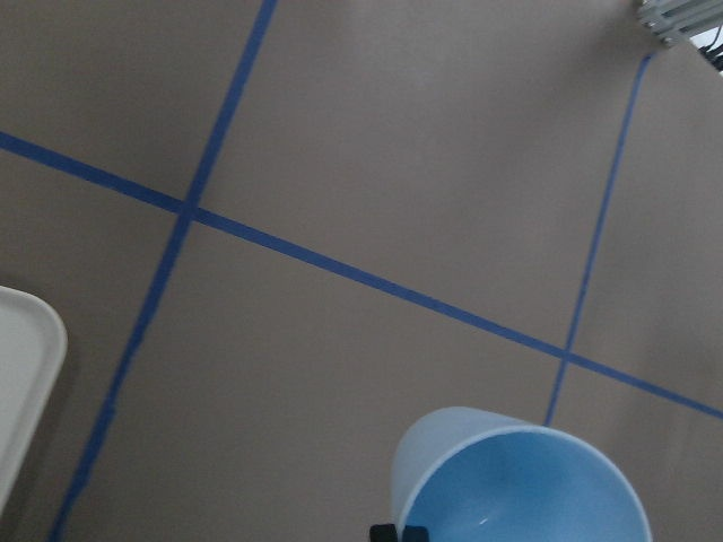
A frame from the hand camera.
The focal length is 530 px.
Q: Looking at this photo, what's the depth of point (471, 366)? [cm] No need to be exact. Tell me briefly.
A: Roughly 49cm from the viewpoint.
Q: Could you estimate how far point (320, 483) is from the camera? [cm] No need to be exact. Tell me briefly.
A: Close to 42cm.
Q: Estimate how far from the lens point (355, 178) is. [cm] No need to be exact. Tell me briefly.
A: Roughly 43cm.
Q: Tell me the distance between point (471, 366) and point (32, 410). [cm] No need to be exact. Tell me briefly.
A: Just about 35cm.
